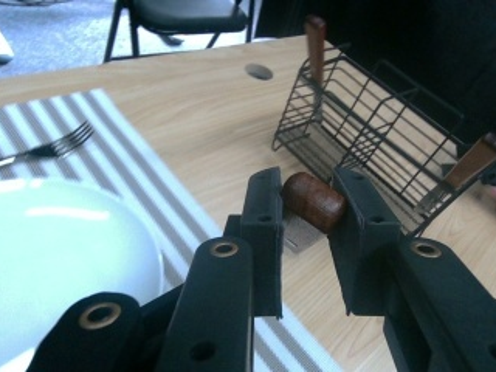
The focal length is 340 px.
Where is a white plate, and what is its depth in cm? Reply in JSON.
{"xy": [48, 244], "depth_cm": 28.2}
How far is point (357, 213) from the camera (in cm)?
8.2
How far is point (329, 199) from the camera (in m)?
0.092
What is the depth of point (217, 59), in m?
0.559
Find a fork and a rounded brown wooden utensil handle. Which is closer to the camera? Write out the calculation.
Fork: at (53, 151), depth ≈ 34.4 cm
Rounded brown wooden utensil handle: at (312, 199), depth ≈ 9.3 cm
Depths: 9.3 < 34.4
Closer: rounded brown wooden utensil handle
